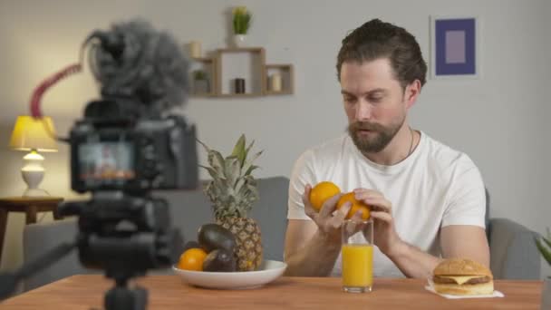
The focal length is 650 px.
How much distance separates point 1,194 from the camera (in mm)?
4613

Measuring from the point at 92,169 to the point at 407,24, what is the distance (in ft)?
13.0

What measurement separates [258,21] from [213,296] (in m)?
3.22

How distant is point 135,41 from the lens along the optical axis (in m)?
0.44

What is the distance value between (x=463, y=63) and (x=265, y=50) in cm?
128

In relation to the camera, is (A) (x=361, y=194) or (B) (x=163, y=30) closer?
(B) (x=163, y=30)

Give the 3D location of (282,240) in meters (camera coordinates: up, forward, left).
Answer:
(-0.44, 3.36, -0.03)

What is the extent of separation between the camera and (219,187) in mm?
1591

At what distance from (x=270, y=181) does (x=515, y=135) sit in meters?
1.70

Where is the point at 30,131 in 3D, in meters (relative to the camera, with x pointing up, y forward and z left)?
(0.15, 4.13, 1.55)

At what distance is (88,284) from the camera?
152 centimetres

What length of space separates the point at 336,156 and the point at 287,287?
0.76m

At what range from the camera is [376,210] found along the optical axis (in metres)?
1.56

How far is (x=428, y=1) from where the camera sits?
419 centimetres

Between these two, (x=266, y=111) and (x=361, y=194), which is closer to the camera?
(x=361, y=194)

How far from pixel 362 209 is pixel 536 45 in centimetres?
308

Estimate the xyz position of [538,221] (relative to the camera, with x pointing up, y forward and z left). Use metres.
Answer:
(-0.42, 4.15, -1.67)

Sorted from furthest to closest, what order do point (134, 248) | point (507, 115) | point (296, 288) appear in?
point (507, 115) > point (296, 288) > point (134, 248)

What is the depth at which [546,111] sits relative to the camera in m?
4.12

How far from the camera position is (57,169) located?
4.56m

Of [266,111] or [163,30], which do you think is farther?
[266,111]

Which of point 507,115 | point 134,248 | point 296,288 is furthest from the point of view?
point 507,115

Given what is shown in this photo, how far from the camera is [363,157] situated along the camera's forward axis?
209cm
